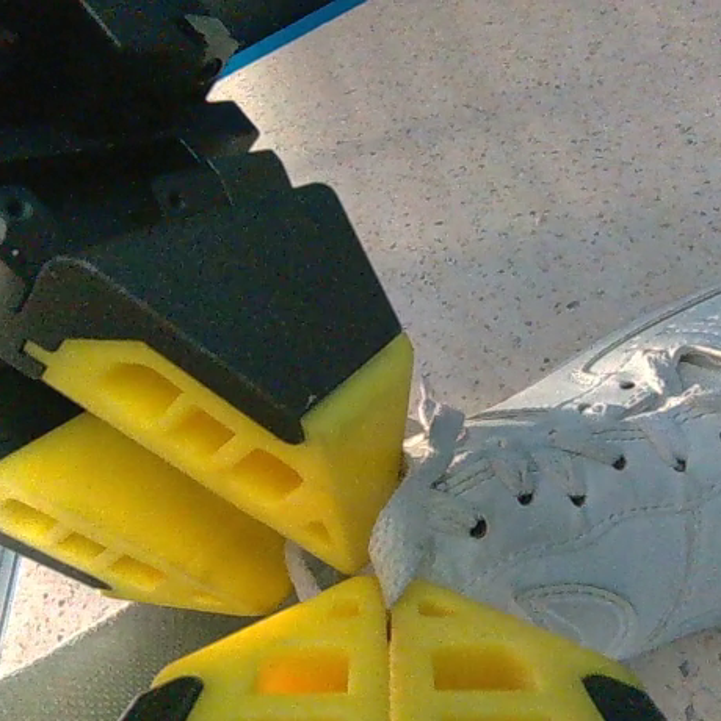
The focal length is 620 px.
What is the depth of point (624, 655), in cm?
14.8
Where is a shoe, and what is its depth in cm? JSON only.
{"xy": [684, 478], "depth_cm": 13.8}
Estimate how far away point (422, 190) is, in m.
0.346
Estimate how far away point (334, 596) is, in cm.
8.3
